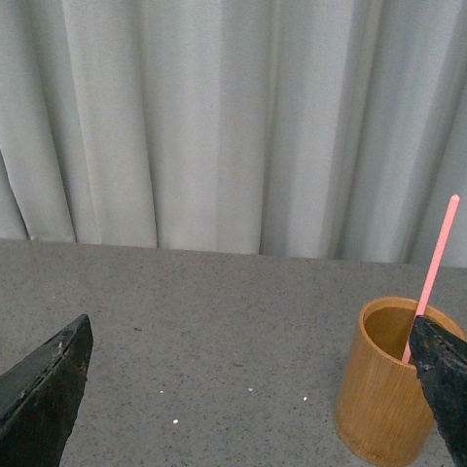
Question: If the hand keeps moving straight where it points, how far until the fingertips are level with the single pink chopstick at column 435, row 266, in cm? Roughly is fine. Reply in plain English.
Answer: The gripper's remaining advance to be level with the single pink chopstick at column 435, row 266 is 19 cm.

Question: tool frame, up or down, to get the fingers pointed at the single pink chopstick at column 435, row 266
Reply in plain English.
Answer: In the gripper's own frame, the vertical direction toward the single pink chopstick at column 435, row 266 is down.

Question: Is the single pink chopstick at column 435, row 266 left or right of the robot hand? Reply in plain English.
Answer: Relative to the end effector, the single pink chopstick at column 435, row 266 falls on the right.

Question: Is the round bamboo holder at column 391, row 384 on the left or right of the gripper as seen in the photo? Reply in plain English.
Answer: From the hand's current position, the round bamboo holder at column 391, row 384 is to the right.

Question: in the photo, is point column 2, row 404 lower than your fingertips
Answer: Yes.

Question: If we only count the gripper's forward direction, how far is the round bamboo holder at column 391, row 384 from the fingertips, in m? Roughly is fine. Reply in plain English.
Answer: Moving straight along its axis, the tool tip reaches the level of the round bamboo holder at column 391, row 384 after 0.12 m.

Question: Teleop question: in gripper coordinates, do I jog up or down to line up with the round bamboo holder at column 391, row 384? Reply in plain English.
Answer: To aim directly at the round bamboo holder at column 391, row 384, the end effector must shift, in its own frame, down.

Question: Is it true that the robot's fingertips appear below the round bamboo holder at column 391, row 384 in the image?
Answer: No.

